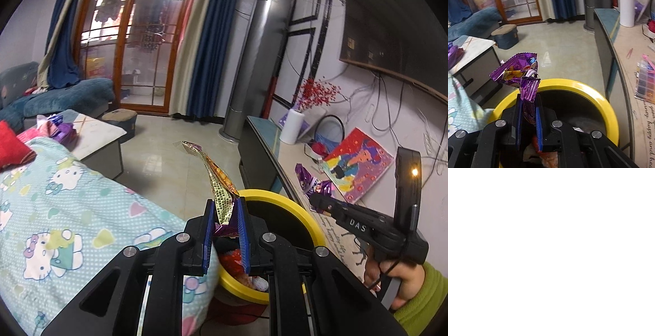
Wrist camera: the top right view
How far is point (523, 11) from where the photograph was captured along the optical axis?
2.063 m

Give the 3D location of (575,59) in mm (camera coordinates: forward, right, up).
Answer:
(1196, 234, 225)

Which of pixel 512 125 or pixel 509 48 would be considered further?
pixel 509 48

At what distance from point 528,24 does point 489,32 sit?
27.10 inches

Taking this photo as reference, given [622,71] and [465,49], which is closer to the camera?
[622,71]

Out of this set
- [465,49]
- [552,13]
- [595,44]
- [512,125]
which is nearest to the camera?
[512,125]

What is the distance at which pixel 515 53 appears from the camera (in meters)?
1.428

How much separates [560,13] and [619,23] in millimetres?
1227

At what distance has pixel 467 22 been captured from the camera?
1.388m

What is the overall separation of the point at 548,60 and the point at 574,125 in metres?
0.932

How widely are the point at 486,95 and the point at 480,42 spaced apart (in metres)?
0.422

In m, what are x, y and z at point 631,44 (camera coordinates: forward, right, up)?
(0.509, 0.387, 0.164)

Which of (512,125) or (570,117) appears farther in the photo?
(570,117)

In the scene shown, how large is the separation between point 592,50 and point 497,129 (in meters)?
1.318

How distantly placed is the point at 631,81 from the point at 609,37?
0.996ft

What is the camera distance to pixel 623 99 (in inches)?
15.81

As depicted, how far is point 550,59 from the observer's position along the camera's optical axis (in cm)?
125.6

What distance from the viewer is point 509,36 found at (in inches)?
56.36

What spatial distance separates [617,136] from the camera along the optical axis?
202 mm

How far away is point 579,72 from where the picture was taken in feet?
3.534

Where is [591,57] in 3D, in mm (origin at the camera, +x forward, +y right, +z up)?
(1182, 384, 238)

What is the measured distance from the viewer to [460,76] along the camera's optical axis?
0.668 metres

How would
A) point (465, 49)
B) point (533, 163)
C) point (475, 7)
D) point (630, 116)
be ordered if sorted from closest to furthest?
point (630, 116) < point (533, 163) < point (465, 49) < point (475, 7)
